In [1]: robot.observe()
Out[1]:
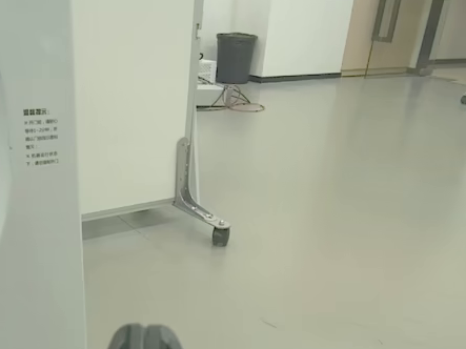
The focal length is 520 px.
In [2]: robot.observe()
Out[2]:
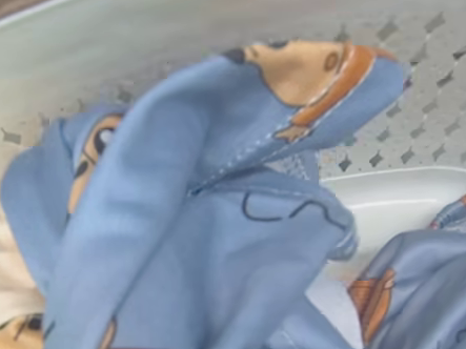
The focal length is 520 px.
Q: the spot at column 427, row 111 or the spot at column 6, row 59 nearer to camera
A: the spot at column 6, row 59
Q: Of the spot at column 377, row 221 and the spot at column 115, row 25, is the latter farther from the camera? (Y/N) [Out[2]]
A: N
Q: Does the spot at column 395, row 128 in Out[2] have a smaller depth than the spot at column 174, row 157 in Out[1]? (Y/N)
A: Y
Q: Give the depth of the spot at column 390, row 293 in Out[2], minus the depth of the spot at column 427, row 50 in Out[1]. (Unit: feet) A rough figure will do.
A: -14 feet
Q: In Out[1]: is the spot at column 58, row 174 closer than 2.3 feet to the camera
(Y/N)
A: Y
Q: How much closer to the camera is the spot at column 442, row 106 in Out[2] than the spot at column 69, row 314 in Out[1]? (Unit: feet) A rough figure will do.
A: 1 foot
